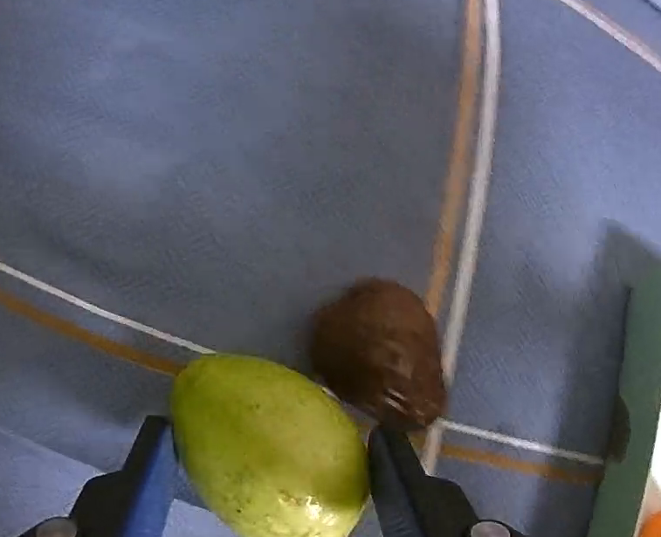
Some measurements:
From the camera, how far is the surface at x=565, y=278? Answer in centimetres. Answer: 18.9
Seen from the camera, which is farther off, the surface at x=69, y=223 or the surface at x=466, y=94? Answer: surface at x=466, y=94
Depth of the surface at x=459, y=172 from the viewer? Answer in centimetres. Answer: 18.2
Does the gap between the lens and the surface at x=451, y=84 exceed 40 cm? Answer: no
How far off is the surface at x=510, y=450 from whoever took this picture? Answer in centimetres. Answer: 16.5
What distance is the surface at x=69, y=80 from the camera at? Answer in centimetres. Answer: 14.4
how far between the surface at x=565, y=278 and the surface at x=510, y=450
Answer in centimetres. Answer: 6.7
